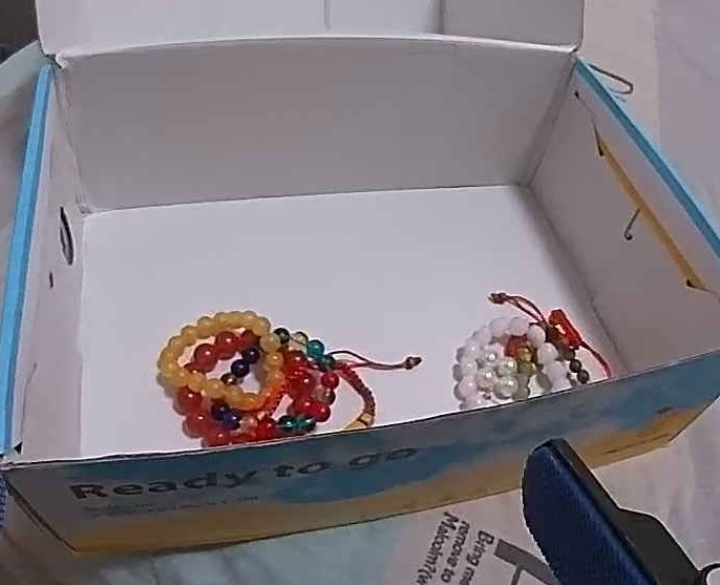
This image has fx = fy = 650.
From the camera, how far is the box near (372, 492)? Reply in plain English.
The box near (372, 492) is at a depth of 26.6 cm.

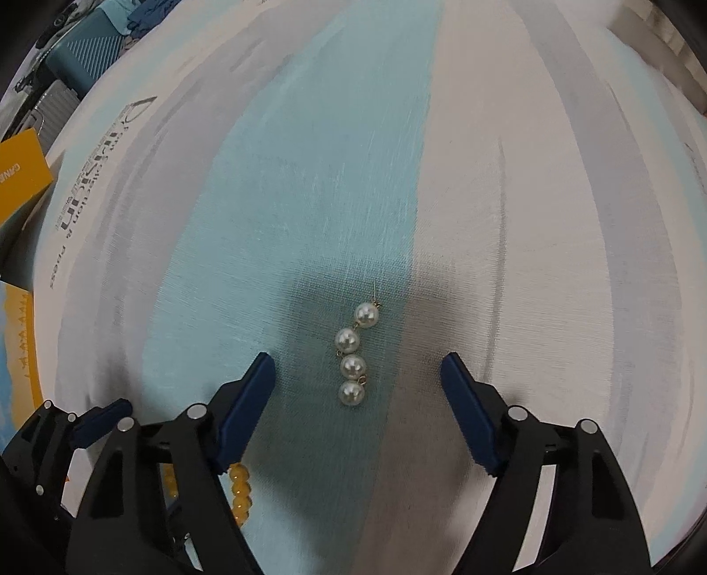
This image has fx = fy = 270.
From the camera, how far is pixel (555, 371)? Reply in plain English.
Pixel (555, 371) is at a depth of 11.7 cm.

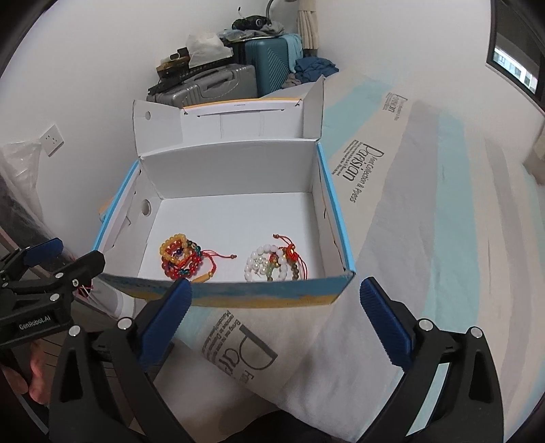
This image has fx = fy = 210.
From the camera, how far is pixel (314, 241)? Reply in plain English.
Pixel (314, 241) is at a depth of 34.5 cm.

